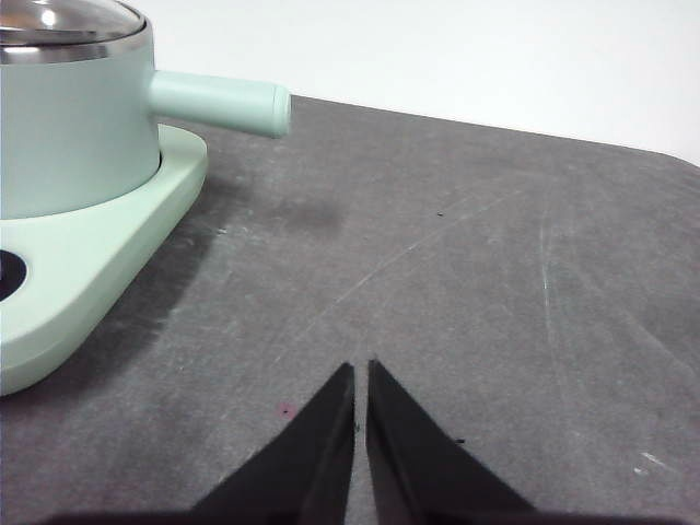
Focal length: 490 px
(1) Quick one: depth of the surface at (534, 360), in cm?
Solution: The depth is 30.9 cm.
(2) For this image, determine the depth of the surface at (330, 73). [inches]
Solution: 26.3 in, roughly.
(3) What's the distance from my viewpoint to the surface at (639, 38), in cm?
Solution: Approximately 61.5 cm.
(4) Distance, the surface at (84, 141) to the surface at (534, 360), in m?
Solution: Straight line: 0.287 m.
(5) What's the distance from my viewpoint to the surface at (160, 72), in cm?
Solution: Maybe 28.9 cm.
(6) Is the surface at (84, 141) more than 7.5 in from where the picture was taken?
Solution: yes
